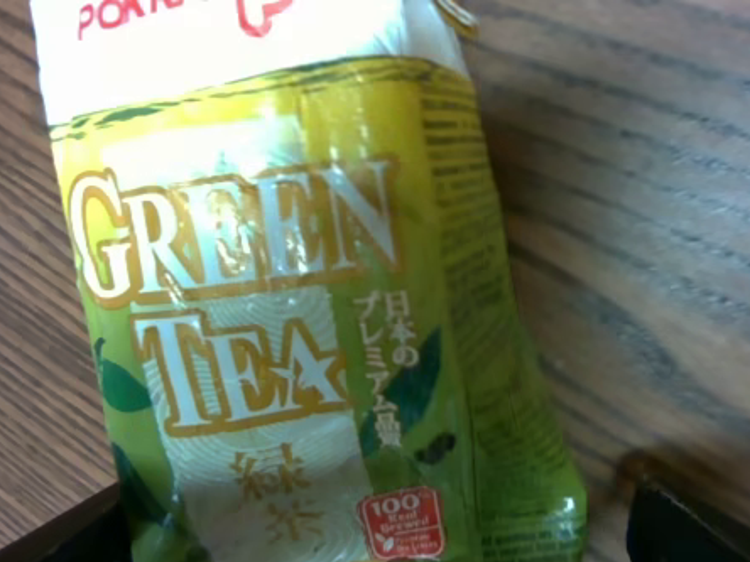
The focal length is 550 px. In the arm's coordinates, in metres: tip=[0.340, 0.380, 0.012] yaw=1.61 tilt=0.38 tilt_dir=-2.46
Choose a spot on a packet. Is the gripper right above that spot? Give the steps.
Packet: pixel (345, 466)
Going straight down, the gripper lands at: (394, 502)
Error right in the picture ≈ 0.000 m
Error up in the picture ≈ 0.018 m
Picture right, in the arm's axes = (cos(yaw), sin(yaw)) = (cos(1.61), sin(1.61)) = (-0.039, 0.999)
Picture up, in the arm's axes = (-sin(yaw), cos(yaw)) = (-0.999, -0.039)
Move = error right · picture right + error up · picture up = 0.000 · (-0.039, 0.999) + 0.018 · (-0.999, -0.039) = (-0.018, -0.001) m
New position = tip + move = (0.340, 0.380) + (-0.018, -0.001) = (0.322, 0.379) m
Length of the move = √((-0.018)² + (-0.001)²) = 0.018 m
Lined up (within 0.02 m)? 0.018 < 0.02, so yes
